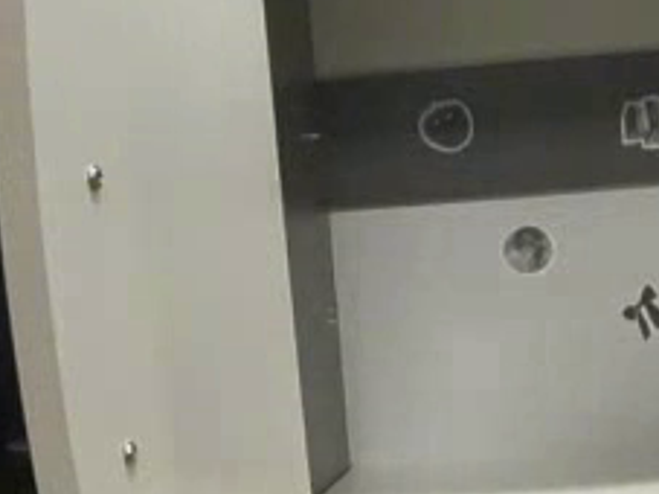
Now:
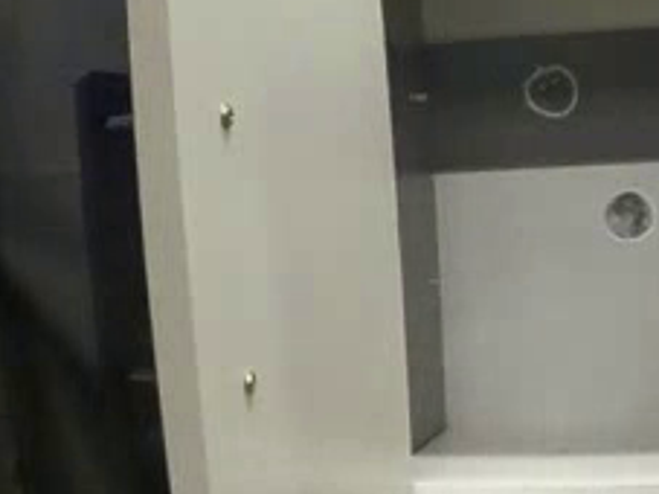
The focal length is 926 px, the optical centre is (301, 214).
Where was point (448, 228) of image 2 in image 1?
[344, 267]
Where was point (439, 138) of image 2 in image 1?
[335, 175]
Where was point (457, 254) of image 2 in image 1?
[354, 293]
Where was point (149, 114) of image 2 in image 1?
[11, 176]
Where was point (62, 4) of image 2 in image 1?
out of view
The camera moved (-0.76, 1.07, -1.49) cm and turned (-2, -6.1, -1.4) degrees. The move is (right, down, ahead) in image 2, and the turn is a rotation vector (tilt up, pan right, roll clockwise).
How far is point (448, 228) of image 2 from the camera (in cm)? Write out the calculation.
Same point in image 1: (344, 267)
Lens distortion: too large to triangulate
Depth by eye: about 68.4 cm
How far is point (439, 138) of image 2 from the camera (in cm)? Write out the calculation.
Same point in image 1: (335, 175)
Lens distortion: too large to triangulate
Depth by eye: about 68.1 cm
